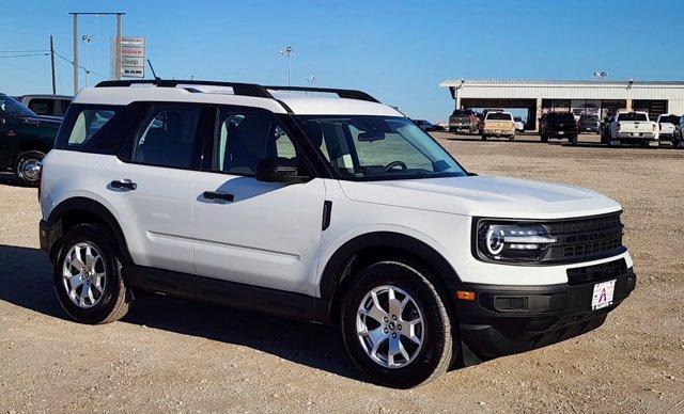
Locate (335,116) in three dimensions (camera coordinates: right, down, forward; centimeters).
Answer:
(-5, -64, 647)

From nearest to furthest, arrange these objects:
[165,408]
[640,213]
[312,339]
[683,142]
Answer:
[165,408] → [312,339] → [640,213] → [683,142]

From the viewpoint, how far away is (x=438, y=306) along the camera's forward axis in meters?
5.32

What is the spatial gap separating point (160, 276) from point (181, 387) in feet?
4.37

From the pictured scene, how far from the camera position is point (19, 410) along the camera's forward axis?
5105 mm

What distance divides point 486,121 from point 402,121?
152 feet

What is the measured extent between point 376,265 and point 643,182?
671 inches

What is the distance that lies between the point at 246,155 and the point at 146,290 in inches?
55.2

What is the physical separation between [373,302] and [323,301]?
0.40 m

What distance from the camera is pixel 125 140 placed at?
7.00 m

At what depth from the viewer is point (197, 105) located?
6.65 m

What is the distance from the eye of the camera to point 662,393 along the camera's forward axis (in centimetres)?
549

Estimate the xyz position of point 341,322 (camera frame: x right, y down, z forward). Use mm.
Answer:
(-3, 736, 5777)

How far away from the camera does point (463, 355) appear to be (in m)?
5.43

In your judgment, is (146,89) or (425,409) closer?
(425,409)

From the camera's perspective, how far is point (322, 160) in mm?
5996

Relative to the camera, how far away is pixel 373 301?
5594 millimetres

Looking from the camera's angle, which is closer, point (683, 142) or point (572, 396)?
point (572, 396)

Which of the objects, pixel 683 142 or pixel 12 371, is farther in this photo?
pixel 683 142

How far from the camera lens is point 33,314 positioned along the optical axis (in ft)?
24.5

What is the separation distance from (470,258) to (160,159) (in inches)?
105

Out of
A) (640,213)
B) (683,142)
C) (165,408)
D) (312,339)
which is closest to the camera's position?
(165,408)

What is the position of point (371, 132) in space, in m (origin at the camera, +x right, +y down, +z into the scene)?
(0.21, -0.54, 6.61)
